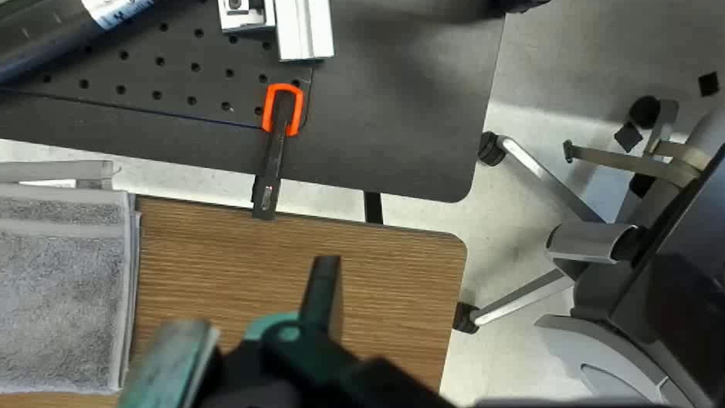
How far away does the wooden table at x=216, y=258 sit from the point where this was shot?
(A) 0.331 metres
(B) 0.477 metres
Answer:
B
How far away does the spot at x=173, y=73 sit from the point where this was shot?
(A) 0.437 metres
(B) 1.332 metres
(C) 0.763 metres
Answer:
A
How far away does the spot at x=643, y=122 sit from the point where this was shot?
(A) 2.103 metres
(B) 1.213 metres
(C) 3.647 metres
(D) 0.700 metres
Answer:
B
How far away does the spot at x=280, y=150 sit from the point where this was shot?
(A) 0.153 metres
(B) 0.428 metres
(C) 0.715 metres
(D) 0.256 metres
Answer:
B
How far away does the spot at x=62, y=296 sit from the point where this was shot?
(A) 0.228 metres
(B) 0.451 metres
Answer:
B
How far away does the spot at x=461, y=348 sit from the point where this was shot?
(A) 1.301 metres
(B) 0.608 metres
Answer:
A
